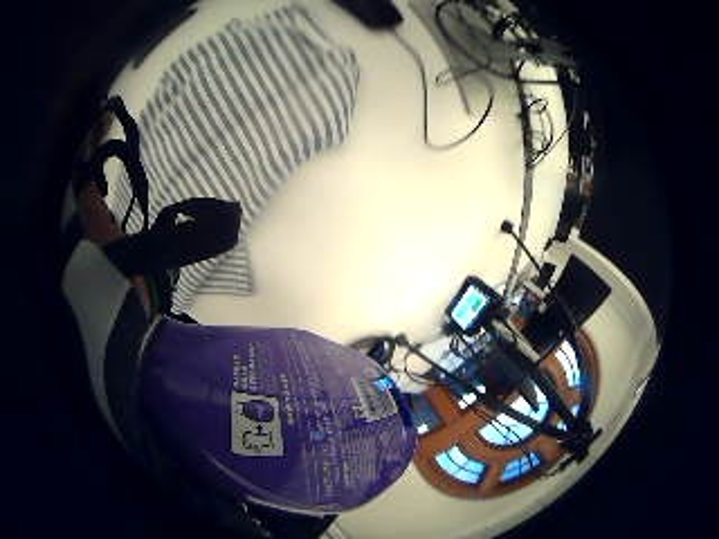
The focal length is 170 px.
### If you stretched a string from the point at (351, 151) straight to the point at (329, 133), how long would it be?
around 39 mm

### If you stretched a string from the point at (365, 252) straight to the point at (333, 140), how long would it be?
around 152 mm

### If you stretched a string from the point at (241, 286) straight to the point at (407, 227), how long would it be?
around 248 mm

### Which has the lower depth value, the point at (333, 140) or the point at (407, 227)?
the point at (333, 140)

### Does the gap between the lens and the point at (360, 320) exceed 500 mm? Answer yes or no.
no

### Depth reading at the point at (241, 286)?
around 185 mm

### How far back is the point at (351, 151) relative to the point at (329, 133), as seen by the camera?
around 33 mm

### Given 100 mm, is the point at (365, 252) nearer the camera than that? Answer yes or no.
no

